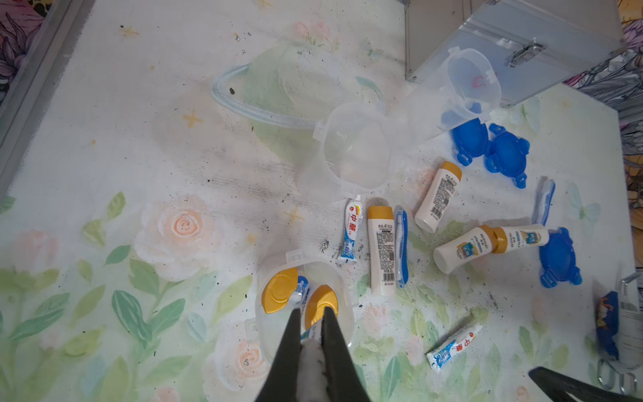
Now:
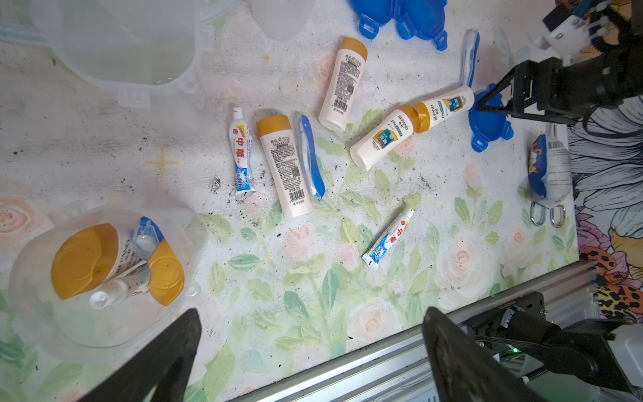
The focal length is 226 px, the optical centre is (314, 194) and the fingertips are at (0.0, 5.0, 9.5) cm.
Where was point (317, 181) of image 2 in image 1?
[404, 269]
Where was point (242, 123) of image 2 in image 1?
[359, 204]
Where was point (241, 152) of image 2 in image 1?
[353, 226]
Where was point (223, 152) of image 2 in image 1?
[336, 221]
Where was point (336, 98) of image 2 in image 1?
[433, 206]
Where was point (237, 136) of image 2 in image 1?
[352, 212]
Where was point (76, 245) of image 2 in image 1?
[283, 276]
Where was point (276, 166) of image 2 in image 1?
[377, 247]
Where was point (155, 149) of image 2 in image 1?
[292, 204]
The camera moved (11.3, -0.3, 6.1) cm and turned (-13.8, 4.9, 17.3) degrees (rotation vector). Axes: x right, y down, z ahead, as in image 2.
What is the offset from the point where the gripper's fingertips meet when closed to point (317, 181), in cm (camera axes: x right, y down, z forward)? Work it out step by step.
Same point in image 1: (404, 269)
Lens distortion: small
With the camera's turn undone = (404, 269) rotated by (13.8, -4.9, -17.3) degrees = (389, 186)
Parallax in x = 389 - 317 = 72 px
Pixels from centre = 389 - 314 = 75 px
Depth = (focal length × move right - pixels from centre × move ahead) / parallax = (226 × 11.3 - 75 × 6.1) / 72 = (2553.8 - 457.5) / 72 = 2096.3 / 72 = 29.1 cm
Right of the camera = (x - centre x) × depth / focal length = (317 - 314) × 29.1 / 226 = 0.4 cm
Down from the camera = (y - centre y) × depth / focal length = (181 - 194) × 29.1 / 226 = -1.7 cm
Offset = (right, down, depth) - fingertips = (0.4, -1.7, 29.1) - (0.0, 5.0, 9.5) = (0.4, -6.7, 19.6) cm
Would closing now pinch that exact spot? no
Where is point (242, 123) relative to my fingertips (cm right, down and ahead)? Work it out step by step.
Same point in image 1: (359, 204)
Lens distortion: small
With the camera's turn undone = (359, 204) rotated by (13.8, -4.9, -17.3) degrees = (333, 139)
Parallax in x = 333 - 242 = 91 px
Pixels from centre = 333 - 314 = 19 px
Depth = (focal length × move right - pixels from centre × move ahead) / parallax = (226 × 11.3 - 19 × 6.1) / 91 = (2553.8 - 115.9) / 91 = 2437.9 / 91 = 26.8 cm
Right of the camera ≈ -8.5 cm
Down from the camera ≈ -7.9 cm
Offset = (right, down, depth) - fingertips = (-8.5, -7.9, 26.8) - (0.0, 5.0, 9.5) = (-8.5, -12.9, 17.3) cm
Would closing now pinch that exact spot? no
